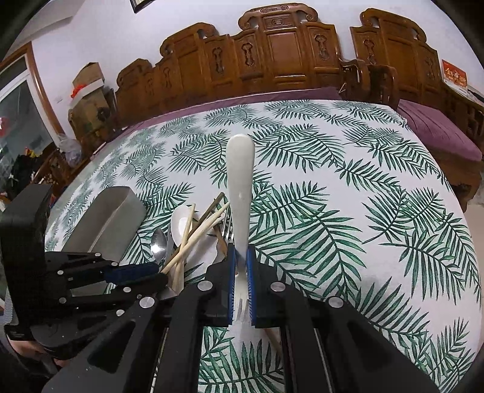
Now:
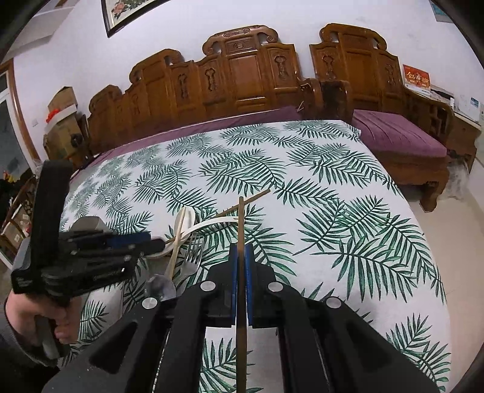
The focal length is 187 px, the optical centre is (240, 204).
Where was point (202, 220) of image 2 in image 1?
[256, 195]
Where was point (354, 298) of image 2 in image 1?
[417, 296]
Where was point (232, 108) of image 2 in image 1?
[271, 84]
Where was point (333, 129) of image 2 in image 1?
[383, 114]
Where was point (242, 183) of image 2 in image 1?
[299, 157]
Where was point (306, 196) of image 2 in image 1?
[369, 180]
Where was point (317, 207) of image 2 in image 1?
[382, 193]
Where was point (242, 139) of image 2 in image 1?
[290, 113]
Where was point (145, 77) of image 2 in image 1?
[176, 50]
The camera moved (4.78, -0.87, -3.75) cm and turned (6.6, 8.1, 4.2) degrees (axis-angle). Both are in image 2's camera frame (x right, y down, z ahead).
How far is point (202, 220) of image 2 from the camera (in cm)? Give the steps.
In image 1: (256, 195)
Lens distortion: small
With the camera's turn undone = (256, 195) rotated by (-6.6, -8.1, -4.2) degrees = (230, 216)
Parallax in x = 230 − 202 = 28 px
Pixels from centre = 230 − 240 = -10 px
Depth = (focal length × move right − pixels from centre × move ahead) / parallax = (187 × 4.78 − (-10) × (-3.75)) / 28 = (893.86 − 37.5) / 28 = 856.36 / 28 = 30.6 cm
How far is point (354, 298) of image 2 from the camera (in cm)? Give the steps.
In image 1: (417, 296)
Lens distortion: too large to triangulate
Depth by eye ≈ 15.8 cm
